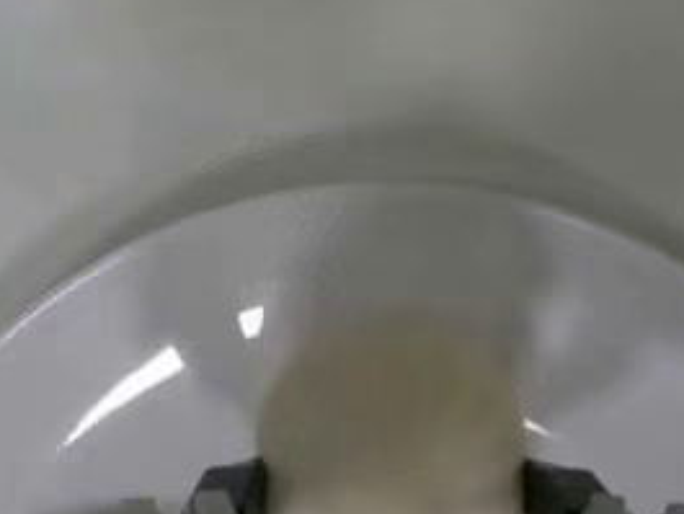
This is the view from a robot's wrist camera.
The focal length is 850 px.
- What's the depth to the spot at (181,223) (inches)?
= 9.3
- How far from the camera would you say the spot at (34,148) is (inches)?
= 10.2
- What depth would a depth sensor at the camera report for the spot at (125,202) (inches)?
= 10.1
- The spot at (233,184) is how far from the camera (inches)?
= 10.2
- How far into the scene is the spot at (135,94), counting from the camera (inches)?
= 10.2
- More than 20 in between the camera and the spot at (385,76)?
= No
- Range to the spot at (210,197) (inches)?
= 10.1
